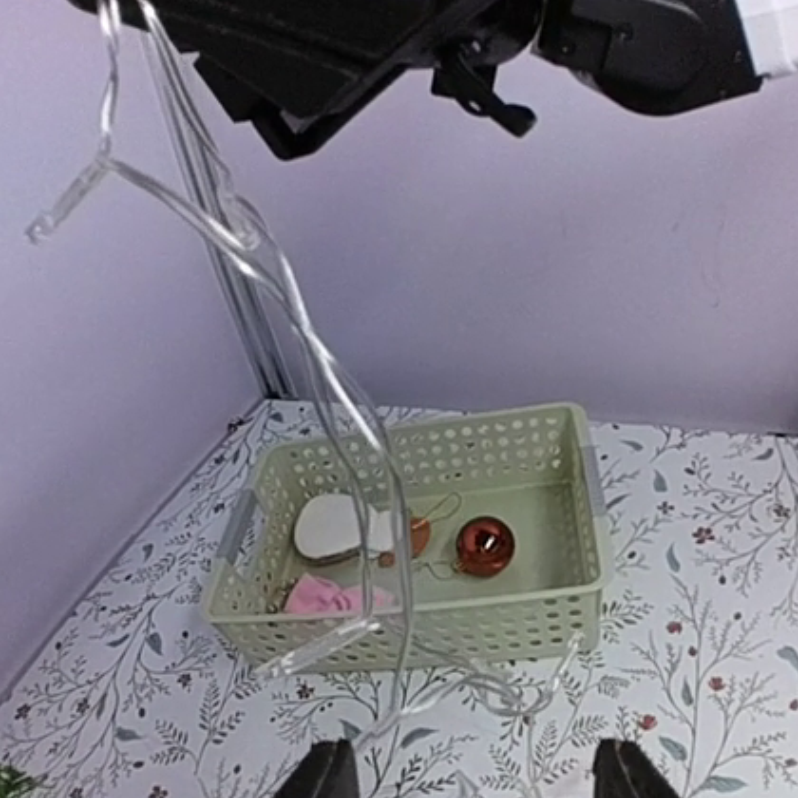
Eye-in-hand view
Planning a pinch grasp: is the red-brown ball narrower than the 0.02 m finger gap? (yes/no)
no
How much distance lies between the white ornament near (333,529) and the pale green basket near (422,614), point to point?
roughly 0.182 m
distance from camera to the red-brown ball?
roughly 0.502 m
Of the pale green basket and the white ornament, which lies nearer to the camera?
the pale green basket
